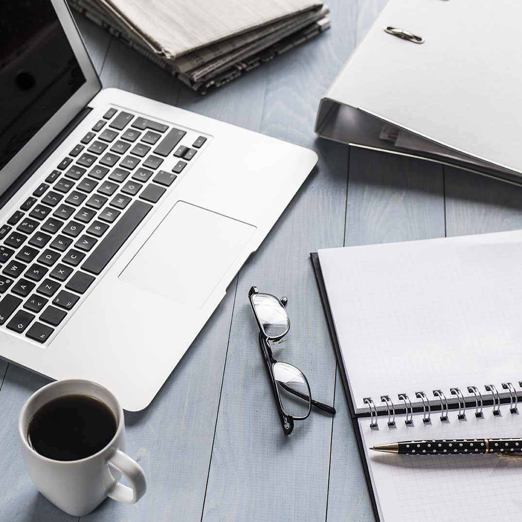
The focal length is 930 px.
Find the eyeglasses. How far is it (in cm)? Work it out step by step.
Position in the image: (277, 370)
Edge pixels: (255, 286), (300, 420)
Size in pixels = √((300 − 255)² + (420 − 286)²) = 141 px
Physical size ≈ 12.1 cm
Depth = focal length × physical size / size in pixels = 930 × 12.1 / 141 = 79.8 cm
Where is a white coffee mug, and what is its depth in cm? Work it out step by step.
Position in the image: (83, 472)
Edge pixels: (41, 388), (105, 498)
Size in pixels = √((105 − 41)² + (498 − 388)²) = 127 px
Physical size ≈ 9.4 cm
Depth = focal length × physical size / size in pixels = 930 × 9.4 / 127 = 68.8 cm
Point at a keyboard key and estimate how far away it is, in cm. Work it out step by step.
Position in the image: (116, 237)
Edge pixels: (88, 271), (145, 203)
Size in pixels = √((145 − 88)² + (271 − 203)²) = 89 px
Physical size ≈ 8.4 cm
Depth = focal length × physical size / size in pixels = 930 × 8.4 / 89 = 87.8 cm
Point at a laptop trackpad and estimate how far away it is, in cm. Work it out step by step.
Position in the image: (187, 254)
Edge pixels: (133, 284), (244, 223)
Size in pixels = √((244 − 133)² + (284 − 223)²) = 127 px
Physical size ≈ 11.8 cm
Depth = focal length × physical size / size in pixels = 930 × 11.8 / 127 = 86.4 cm
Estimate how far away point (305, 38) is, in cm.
108.4
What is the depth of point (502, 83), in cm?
95.6
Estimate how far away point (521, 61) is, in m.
0.967
